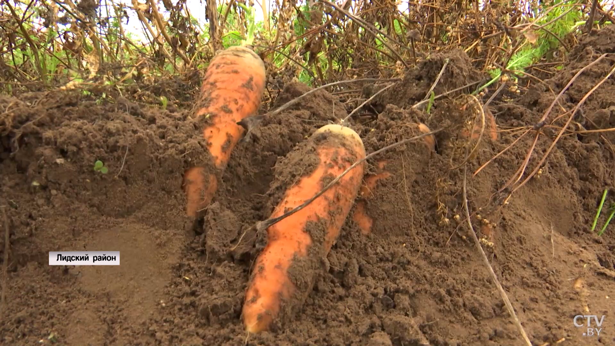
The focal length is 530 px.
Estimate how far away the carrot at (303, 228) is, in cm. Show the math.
Opposite edges: (349, 128), (253, 333)
True span: about 17.8 cm
Span in the image = sqrt((349 - 253)^2 + (333 - 128)^2) = 226 px
Distance = focal length * true span / span in the image = 530 * 17.8 / 226 = 41.7 cm
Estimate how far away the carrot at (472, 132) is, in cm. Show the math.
Opposite edges: (475, 96), (456, 169)
True span: about 6.2 cm
Span in the image = sqrt((475 - 456)^2 + (169 - 96)^2) = 75 px
Distance = focal length * true span / span in the image = 530 * 6.2 / 75 = 43.8 cm
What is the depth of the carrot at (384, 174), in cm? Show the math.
Opposite edges: (428, 127), (354, 220)
True span: about 10.3 cm
Span in the image = sqrt((428 - 354)^2 + (220 - 127)^2) = 119 px
Distance = focal length * true span / span in the image = 530 * 10.3 / 119 = 45.9 cm
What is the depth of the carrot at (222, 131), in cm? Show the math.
Opposite edges: (247, 46), (190, 218)
True span: about 16.1 cm
Span in the image = sqrt((247 - 190)^2 + (218 - 46)^2) = 181 px
Distance = focal length * true span / span in the image = 530 * 16.1 / 181 = 47.1 cm
